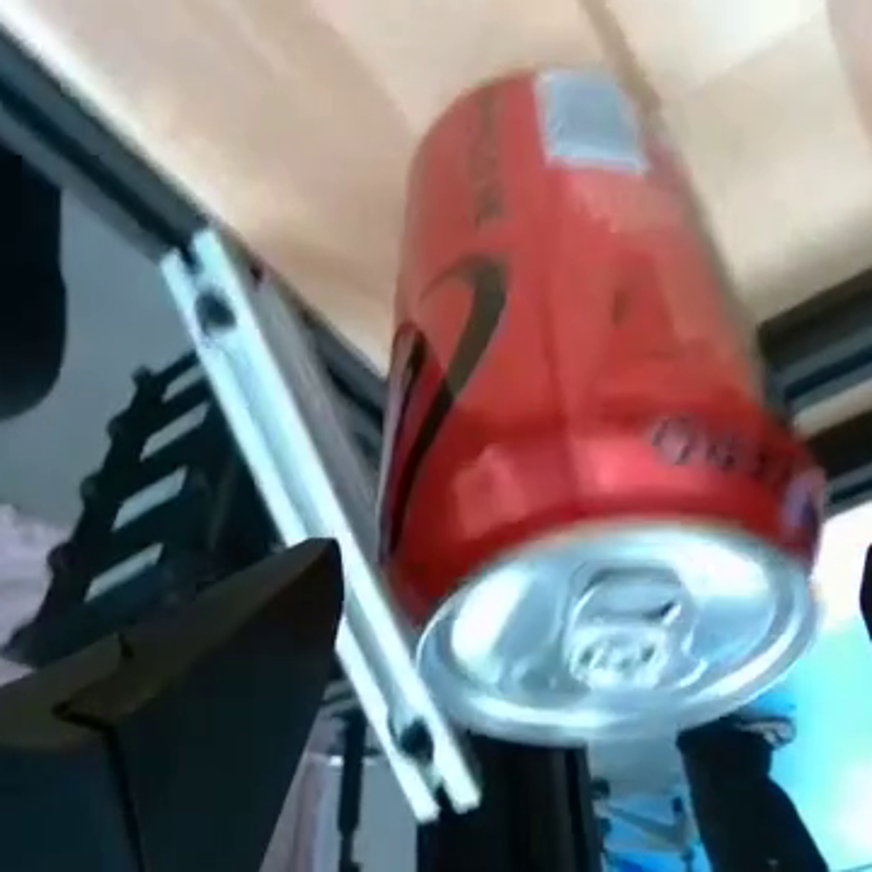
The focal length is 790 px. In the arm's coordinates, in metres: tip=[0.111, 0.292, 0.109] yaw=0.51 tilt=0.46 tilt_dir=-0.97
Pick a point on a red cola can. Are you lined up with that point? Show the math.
Red cola can: at (604, 485)
Spot straight below the gripper: (561, 193)
Offset right in the image ≈ -0.004 m
Offset up in the image ≈ 0.027 m (measured parallel to the ground, though from here the point appears below the landing spot)
Image right, in the arm's axes = (cos(yaw), sin(yaw)) = (cos(0.51), sin(0.51)) = (0.873, 0.488)
Image up, in the arm's axes = (-sin(yaw), cos(yaw)) = (-0.488, 0.873)
Move = offset right × image right + offset up × image up = -0.004 × (0.873, 0.488) + 0.027 × (-0.488, 0.873) = (-0.017, 0.022) m
Goal = tip + move = (0.111, 0.292) + (-0.017, 0.022) = (0.094, 0.314) m
Distance to move = √((-0.017)² + 0.022²) = 0.028 m
Lined up (within 0.02 m)? 0.028 ≥ 0.02, so no
